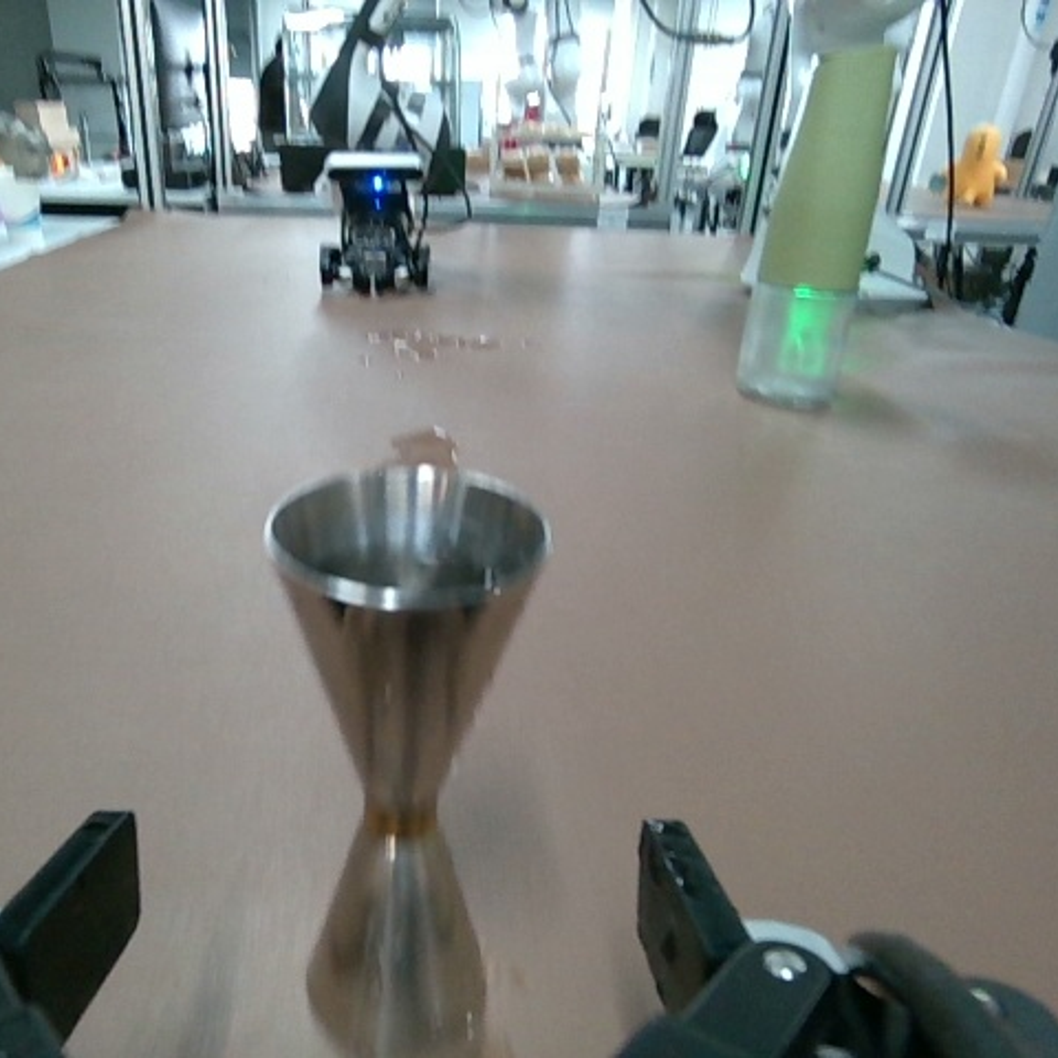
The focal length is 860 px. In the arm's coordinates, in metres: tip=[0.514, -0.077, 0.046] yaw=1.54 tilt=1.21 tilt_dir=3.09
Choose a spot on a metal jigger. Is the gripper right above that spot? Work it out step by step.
Metal jigger: at (408, 563)
Going straight down, the gripper lands at: (389, 861)
Error right in the picture ≈ 0.003 m
Error up in the picture ≈ 0.018 m
Picture right, in the arm's axes = (cos(yaw), sin(yaw)) = (cos(1.54), sin(1.54)) = (0.031, 1.000)
Picture up, in the arm's axes = (-sin(yaw), cos(yaw)) = (-1.000, 0.031)
Move = error right · picture right + error up · picture up = 0.003 · (0.031, 1.000) + 0.018 · (-1.000, 0.031) = (-0.018, 0.004) m
Goal = tip + move = (0.514, -0.077) + (-0.018, 0.004) = (0.496, -0.073) m
Distance to move = √((-0.018)² + 0.004²) = 0.018 m
Lined up (within 0.02 m)? 0.018 < 0.02, so yes
